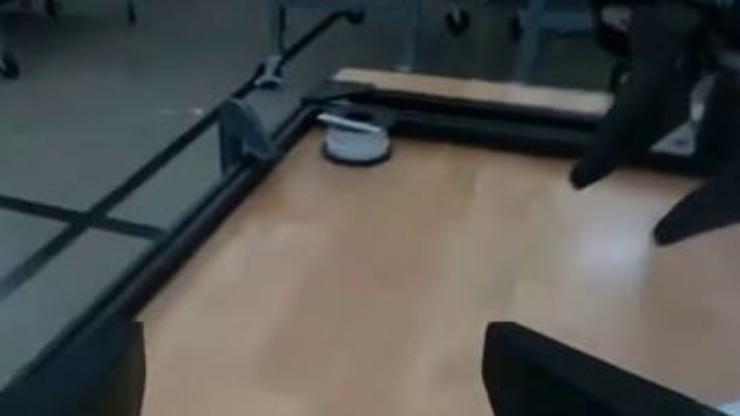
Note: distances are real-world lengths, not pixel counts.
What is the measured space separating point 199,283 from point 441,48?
284.3cm

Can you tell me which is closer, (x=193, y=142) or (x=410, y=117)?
(x=410, y=117)

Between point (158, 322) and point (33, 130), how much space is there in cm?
245.8

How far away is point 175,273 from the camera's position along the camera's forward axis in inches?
17.14

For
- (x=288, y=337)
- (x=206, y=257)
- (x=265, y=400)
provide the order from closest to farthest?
(x=265, y=400) < (x=288, y=337) < (x=206, y=257)

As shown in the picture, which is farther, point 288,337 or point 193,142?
point 193,142

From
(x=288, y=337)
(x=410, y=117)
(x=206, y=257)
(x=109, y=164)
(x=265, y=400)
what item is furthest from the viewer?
(x=109, y=164)

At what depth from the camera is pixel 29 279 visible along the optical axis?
1.649 metres

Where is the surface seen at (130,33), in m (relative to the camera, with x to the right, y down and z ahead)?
(-1.356, -0.989, 3.632)

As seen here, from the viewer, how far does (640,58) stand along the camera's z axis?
1.051ft

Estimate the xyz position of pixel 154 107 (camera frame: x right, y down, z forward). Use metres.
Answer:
(-0.909, -0.426, 2.718)

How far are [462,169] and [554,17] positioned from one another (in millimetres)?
2358

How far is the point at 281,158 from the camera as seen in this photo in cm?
59.1

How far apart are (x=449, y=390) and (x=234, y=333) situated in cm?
12.8

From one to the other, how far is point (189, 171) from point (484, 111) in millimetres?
1710

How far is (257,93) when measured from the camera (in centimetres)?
280.1

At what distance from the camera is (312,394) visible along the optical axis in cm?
34.9

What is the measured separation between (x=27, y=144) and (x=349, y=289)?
7.716 feet

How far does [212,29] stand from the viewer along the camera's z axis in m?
3.708

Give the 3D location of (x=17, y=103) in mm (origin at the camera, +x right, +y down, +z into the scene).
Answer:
(-1546, -465, 2732)

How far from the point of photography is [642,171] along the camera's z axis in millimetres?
604

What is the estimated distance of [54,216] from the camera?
6.372 ft

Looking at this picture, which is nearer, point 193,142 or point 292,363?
point 292,363
